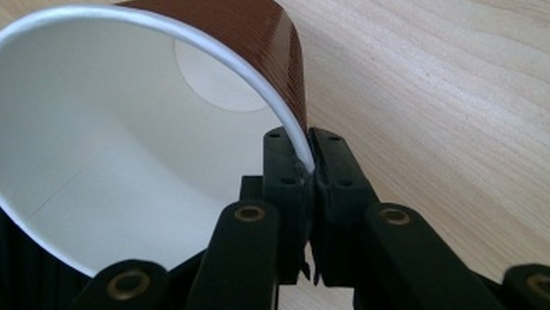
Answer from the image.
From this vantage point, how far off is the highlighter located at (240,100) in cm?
Highlighter not found.
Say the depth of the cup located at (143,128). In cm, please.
18.4 cm.
